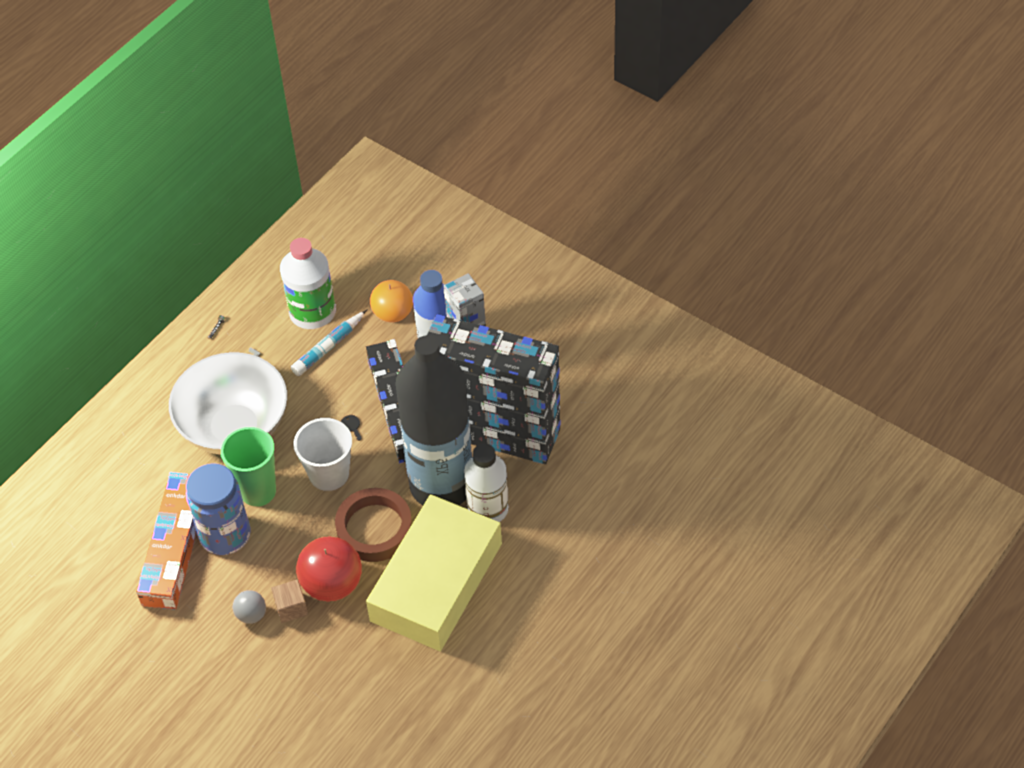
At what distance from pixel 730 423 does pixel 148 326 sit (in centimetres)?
98.4

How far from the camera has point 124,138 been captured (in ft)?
9.20

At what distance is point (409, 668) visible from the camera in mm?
2473

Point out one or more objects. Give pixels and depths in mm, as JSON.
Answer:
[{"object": "bowl", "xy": [226, 399], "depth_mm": 2719}, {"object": "bottle", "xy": [434, 423], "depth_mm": 2443}]

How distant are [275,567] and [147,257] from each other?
665 millimetres

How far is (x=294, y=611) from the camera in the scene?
2.50m

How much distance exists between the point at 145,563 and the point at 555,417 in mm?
574

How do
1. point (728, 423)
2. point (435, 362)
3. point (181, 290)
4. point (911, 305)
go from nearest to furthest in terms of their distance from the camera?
point (435, 362)
point (728, 423)
point (181, 290)
point (911, 305)

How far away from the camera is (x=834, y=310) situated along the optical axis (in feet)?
11.65

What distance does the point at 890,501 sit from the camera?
259.6 cm

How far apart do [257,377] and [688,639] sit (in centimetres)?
70.5

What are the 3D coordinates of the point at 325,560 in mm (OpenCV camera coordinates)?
(-237, 225, 2481)

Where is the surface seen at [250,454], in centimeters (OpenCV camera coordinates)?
(-35.0, 9.4, 260.9)

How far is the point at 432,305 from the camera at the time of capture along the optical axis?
2.67 m

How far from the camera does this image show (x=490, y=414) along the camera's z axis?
2592 mm

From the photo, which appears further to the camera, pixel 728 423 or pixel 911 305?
pixel 911 305

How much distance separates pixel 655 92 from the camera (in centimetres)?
384.5

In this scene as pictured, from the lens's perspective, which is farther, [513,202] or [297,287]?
[513,202]
